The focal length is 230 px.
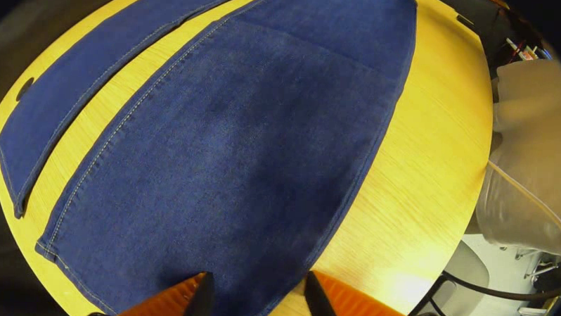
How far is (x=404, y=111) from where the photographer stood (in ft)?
0.580

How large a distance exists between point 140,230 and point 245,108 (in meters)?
0.128

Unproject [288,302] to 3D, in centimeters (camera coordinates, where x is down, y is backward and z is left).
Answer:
(11.3, -12.7, -0.8)

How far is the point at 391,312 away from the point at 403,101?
18.6 centimetres

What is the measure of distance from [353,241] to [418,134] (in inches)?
4.66

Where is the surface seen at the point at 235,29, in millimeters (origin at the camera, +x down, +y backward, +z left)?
(-152, -193, 41)

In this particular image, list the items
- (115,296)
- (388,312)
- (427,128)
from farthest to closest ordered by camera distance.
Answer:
(427,128), (115,296), (388,312)

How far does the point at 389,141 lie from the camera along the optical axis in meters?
0.167

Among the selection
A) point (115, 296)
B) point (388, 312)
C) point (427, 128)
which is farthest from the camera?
point (427, 128)

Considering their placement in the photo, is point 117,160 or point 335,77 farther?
point 335,77

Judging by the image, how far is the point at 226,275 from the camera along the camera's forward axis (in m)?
0.126

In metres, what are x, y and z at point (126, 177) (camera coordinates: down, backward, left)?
(0.013, -0.140, 0.116)

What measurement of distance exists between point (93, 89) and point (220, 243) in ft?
0.721

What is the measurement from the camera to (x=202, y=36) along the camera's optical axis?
7.45 inches

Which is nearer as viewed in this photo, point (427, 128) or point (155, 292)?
point (155, 292)

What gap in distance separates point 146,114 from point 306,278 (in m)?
0.187

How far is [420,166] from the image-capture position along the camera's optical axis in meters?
0.164

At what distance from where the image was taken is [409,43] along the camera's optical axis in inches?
7.87

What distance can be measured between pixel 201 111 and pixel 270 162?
0.069 m

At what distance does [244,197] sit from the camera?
143 millimetres

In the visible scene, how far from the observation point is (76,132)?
0.157 meters

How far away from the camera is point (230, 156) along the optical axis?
0.152m

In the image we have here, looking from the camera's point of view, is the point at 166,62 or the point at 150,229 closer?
the point at 150,229
